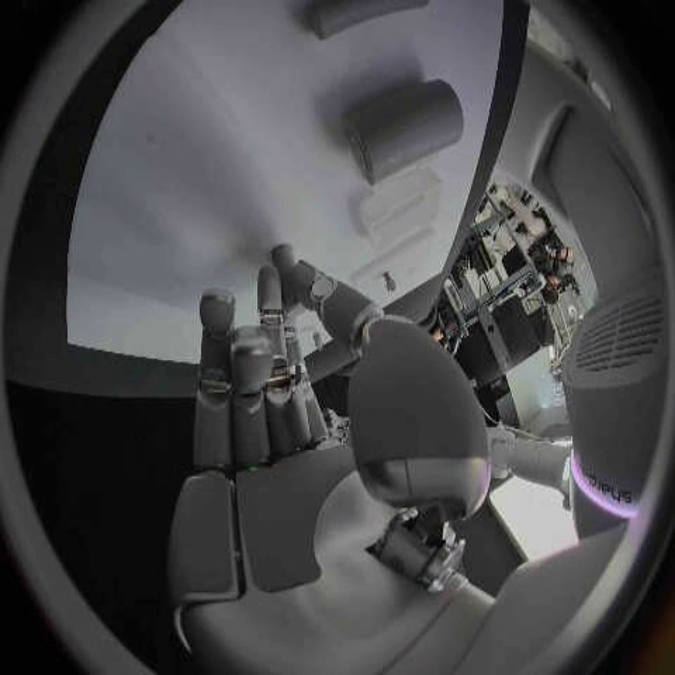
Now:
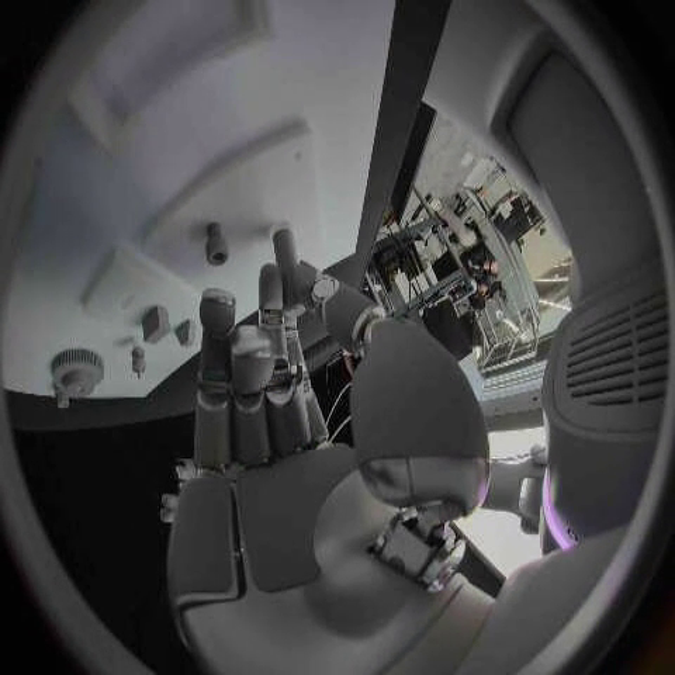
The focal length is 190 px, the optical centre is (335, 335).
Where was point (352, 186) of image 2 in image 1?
[445, 240]
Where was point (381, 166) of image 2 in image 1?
[461, 225]
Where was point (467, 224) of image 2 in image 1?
[535, 211]
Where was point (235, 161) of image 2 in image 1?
[401, 244]
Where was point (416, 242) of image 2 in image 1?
[485, 238]
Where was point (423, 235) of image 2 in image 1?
[491, 230]
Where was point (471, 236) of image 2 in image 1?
[540, 225]
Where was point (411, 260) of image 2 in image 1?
[479, 256]
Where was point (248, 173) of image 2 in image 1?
[405, 248]
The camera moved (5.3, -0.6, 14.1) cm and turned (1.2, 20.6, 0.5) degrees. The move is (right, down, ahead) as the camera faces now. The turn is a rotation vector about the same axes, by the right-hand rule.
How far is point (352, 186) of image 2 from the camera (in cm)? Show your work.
In image 1: (445, 240)
Lens distortion: too large to triangulate
Depth ~ 14.1 cm
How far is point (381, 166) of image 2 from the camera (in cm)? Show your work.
In image 1: (461, 225)
Lens distortion: too large to triangulate
Depth ~ 14.0 cm
